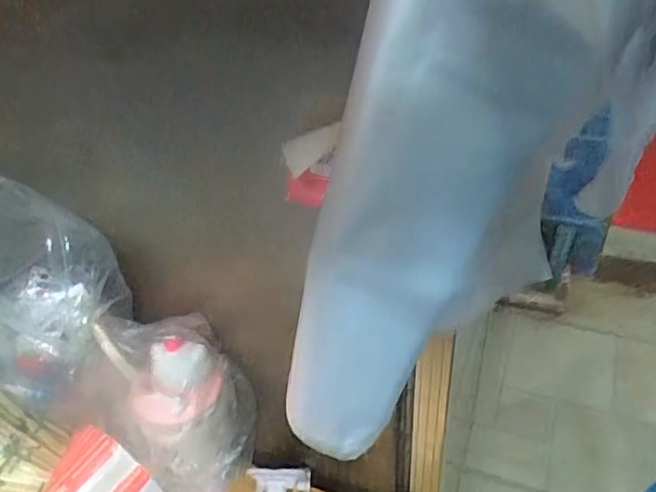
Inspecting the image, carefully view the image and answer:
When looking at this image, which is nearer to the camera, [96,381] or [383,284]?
[383,284]

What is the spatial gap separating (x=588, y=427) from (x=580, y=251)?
1.843 feet

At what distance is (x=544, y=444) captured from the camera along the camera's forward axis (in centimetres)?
147.6

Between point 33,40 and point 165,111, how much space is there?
0.451 feet

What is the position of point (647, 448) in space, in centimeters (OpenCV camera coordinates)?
(79.0, 50.0, 145.0)

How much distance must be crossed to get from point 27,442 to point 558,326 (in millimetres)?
1580

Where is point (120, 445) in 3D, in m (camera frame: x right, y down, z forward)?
(-0.215, 0.206, 0.598)

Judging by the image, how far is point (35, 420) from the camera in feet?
2.039

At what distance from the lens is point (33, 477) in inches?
23.69

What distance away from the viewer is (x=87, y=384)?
1.851ft

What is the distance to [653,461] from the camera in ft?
4.708

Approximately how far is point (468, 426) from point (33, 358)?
117.9cm

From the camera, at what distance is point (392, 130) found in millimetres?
282

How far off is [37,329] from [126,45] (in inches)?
10.71

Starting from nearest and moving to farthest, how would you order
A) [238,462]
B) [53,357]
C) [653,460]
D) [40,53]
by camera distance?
[40,53]
[53,357]
[238,462]
[653,460]

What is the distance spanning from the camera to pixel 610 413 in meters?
1.543

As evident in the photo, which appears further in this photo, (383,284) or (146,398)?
(146,398)

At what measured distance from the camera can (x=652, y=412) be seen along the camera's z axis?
153.9 cm

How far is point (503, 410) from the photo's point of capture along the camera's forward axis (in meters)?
1.525

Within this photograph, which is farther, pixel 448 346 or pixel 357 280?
pixel 448 346

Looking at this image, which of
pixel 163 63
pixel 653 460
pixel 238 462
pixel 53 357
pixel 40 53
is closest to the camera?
pixel 163 63

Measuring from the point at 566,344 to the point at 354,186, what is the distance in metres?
1.632

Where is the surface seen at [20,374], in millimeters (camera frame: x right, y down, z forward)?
(-298, 124, 558)
